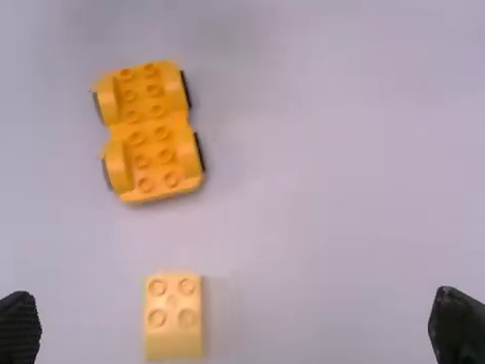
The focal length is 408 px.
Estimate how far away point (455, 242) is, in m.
0.249
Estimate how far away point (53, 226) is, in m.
0.258
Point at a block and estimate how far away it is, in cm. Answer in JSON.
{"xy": [174, 317], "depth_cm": 22.0}
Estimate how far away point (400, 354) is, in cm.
22.7
